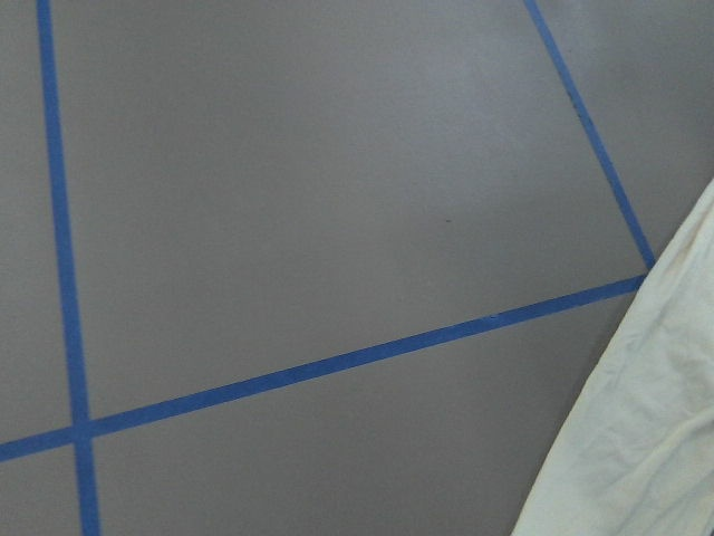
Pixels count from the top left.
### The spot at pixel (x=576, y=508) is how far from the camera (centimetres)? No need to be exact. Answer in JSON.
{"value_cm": 32}

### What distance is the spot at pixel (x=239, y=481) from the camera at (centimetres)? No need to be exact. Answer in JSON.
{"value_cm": 31}

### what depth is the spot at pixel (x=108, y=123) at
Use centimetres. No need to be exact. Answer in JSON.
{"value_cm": 37}

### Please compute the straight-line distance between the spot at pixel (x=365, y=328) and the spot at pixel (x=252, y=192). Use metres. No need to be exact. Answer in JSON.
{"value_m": 0.13}

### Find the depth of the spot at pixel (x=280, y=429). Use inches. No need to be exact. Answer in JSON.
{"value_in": 13}

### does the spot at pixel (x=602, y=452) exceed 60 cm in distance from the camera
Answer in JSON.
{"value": false}

